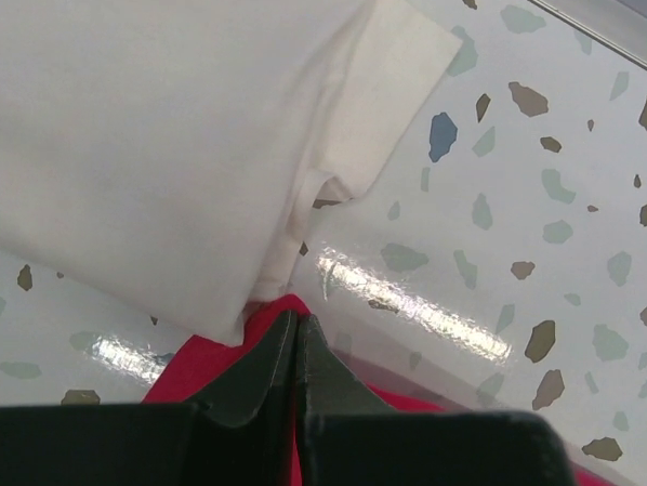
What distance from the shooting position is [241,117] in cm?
14.5

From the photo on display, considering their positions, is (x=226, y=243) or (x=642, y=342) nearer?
(x=226, y=243)

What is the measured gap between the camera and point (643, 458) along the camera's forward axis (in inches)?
7.67

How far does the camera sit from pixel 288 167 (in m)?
0.146

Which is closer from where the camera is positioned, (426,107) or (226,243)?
(226,243)

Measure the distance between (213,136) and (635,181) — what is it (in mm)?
189

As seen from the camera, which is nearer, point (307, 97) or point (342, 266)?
point (307, 97)

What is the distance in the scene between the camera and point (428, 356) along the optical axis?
186 mm

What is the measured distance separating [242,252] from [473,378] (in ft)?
0.392

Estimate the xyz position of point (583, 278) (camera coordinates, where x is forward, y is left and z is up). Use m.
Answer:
(0.192, -0.119, -0.016)

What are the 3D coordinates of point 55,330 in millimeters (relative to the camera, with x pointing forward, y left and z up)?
(173, 111, -37)

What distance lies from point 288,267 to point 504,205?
3.95 inches

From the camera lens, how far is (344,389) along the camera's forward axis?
0.265 feet

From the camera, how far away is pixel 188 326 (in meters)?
0.146

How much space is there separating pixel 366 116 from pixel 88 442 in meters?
0.164

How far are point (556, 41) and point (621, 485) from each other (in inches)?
8.16

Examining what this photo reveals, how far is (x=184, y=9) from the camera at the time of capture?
149 millimetres

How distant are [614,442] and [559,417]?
0.097 feet

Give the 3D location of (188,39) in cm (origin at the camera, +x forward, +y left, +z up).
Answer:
(14.9, 4.8, 7.2)

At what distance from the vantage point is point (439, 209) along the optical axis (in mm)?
186

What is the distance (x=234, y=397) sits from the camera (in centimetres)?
7.6
